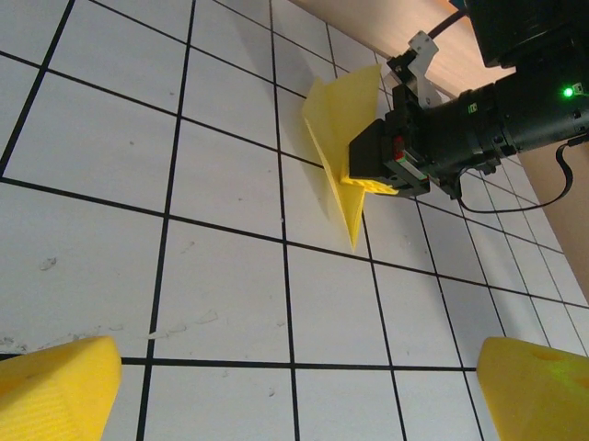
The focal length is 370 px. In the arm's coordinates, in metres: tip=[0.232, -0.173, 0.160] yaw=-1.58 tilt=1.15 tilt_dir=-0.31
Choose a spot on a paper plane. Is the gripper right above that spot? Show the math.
Paper plane: pixel (336, 129)
Going straight down, the gripper lands at: (144, 411)
Gap right in the picture ≈ 0.134 m
Gap up in the picture ≈ 0.284 m
Picture right, in the arm's axes = (cos(yaw), sin(yaw)) = (cos(-1.58), sin(-1.58)) = (-0.009, -1.000)
Picture up, in the arm's axes = (-sin(yaw), cos(yaw)) = (1.000, -0.009)
Move = gap right × picture right + gap up × picture up = 0.134 × (-0.009, -1.000) + 0.284 × (1.000, -0.009) = (0.283, -0.137) m
New position = tip + move = (0.232, -0.173) + (0.283, -0.137) = (0.515, -0.310) m
Distance to move = √(0.283² + (-0.137)²) = 0.314 m
Lined up (within 0.02 m)? 0.314 ≥ 0.02, so no
